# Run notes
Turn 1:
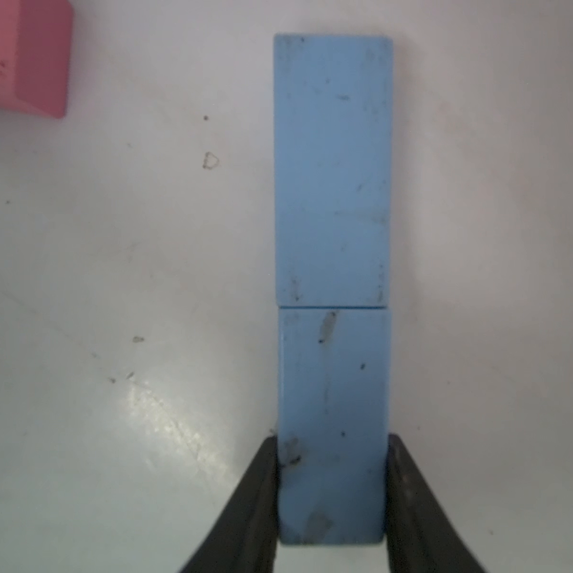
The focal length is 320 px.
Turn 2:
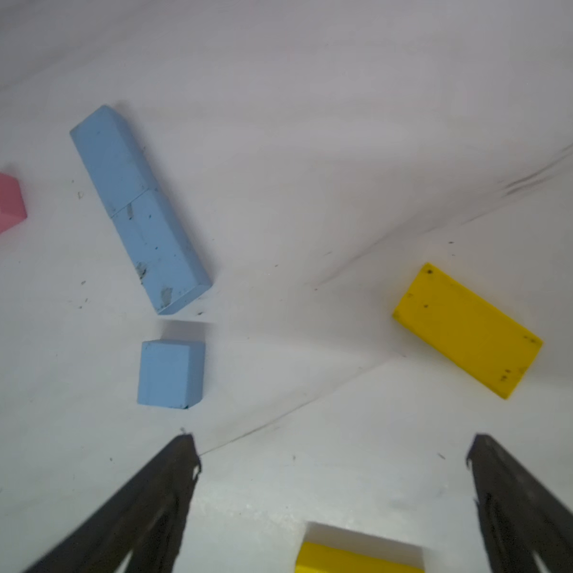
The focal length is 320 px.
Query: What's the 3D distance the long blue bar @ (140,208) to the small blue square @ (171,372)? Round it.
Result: Roughly 9 centimeters
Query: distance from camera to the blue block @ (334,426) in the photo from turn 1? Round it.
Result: Roughly 8 centimeters
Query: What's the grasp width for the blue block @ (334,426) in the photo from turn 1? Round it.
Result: Roughly 3 centimeters
